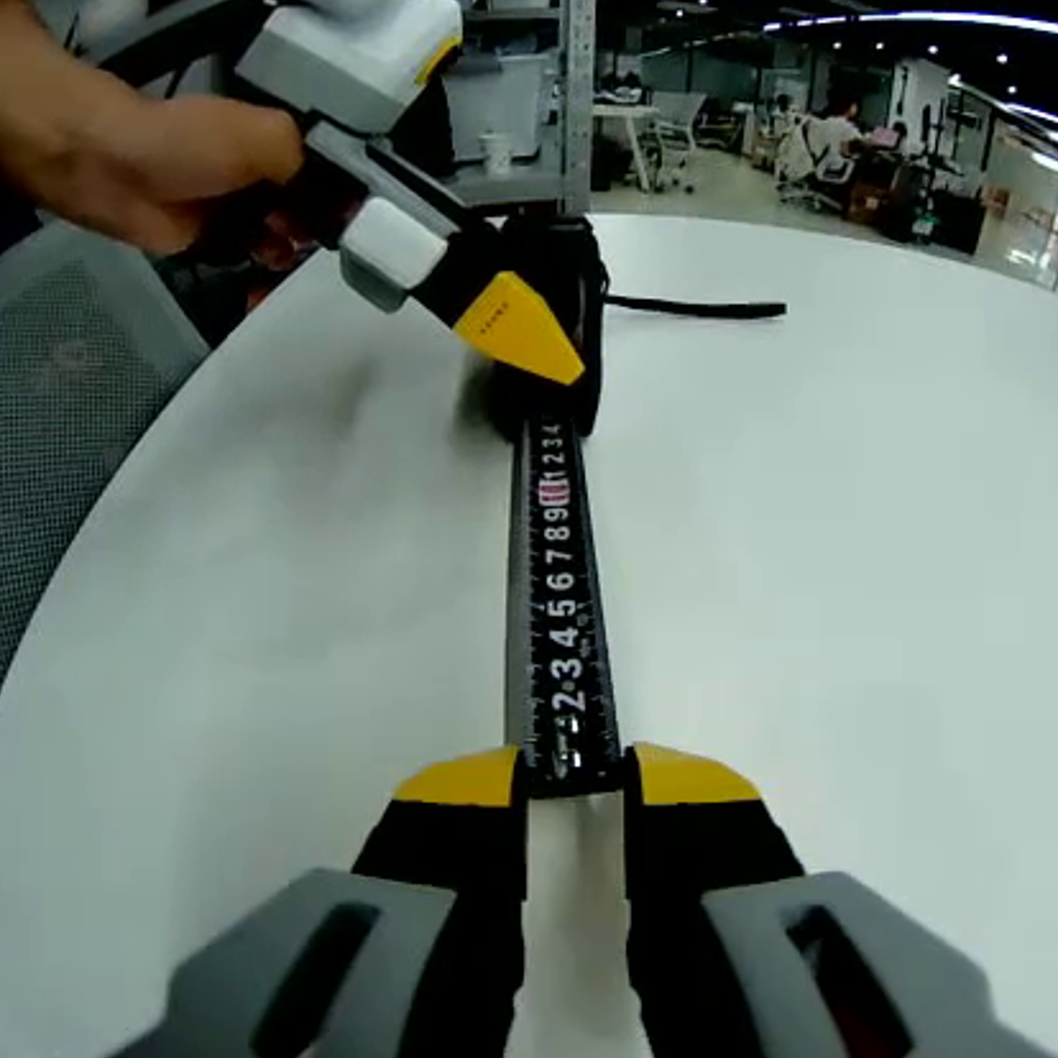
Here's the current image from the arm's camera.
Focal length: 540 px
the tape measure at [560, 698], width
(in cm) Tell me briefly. The real-world width of the tape measure at [560, 698] is close to 2.5 cm.
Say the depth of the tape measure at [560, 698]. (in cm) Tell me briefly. The camera sees the tape measure at [560, 698] at a depth of 12.5 cm.
